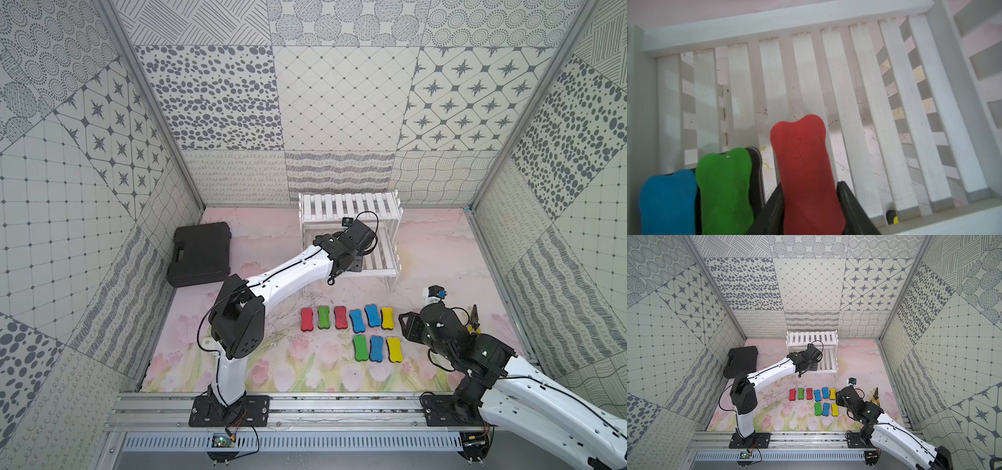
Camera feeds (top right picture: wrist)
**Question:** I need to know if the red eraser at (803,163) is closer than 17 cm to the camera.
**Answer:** yes

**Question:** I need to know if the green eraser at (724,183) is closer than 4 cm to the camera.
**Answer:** no

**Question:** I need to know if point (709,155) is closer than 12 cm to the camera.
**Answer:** yes

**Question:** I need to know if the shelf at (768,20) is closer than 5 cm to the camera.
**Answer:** no

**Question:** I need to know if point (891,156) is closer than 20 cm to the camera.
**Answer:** yes

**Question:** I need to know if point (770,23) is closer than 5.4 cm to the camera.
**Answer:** no

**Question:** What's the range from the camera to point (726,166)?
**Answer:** around 9.0 cm

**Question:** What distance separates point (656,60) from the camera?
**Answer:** around 12.0 cm

